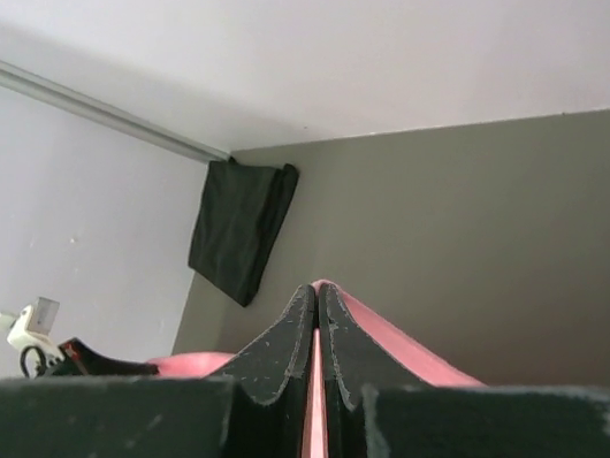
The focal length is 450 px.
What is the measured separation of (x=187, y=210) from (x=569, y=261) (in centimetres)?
69.8

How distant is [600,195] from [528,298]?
9.2 centimetres

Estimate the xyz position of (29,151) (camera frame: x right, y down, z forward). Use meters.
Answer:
(-0.431, -0.122, 0.725)

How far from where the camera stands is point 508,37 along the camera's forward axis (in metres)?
0.29

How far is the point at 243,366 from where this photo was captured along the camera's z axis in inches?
3.25

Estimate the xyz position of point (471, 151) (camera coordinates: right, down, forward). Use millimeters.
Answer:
(156, -73, 416)

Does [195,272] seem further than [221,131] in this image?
Yes

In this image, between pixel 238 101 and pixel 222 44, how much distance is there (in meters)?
0.14

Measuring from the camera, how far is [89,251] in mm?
788

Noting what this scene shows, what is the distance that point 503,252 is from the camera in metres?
0.36

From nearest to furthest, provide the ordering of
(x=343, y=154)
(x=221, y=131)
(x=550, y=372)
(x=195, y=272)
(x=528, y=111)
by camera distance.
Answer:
(x=550, y=372)
(x=528, y=111)
(x=343, y=154)
(x=221, y=131)
(x=195, y=272)

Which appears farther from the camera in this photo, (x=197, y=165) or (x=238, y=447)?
(x=197, y=165)

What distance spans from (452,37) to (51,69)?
571mm

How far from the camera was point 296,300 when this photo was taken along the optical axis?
126mm

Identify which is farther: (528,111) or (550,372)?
(528,111)

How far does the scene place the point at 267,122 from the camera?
61.3 centimetres

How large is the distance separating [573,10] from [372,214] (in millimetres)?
284

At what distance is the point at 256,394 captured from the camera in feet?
0.21

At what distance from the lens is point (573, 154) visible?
0.34m

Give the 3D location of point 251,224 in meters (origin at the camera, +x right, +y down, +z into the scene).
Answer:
(-0.076, -0.006, 0.658)

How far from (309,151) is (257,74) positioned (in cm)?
18.8

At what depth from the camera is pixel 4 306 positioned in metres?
0.73

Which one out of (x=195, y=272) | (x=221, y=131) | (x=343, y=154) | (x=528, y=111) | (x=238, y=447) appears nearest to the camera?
(x=238, y=447)
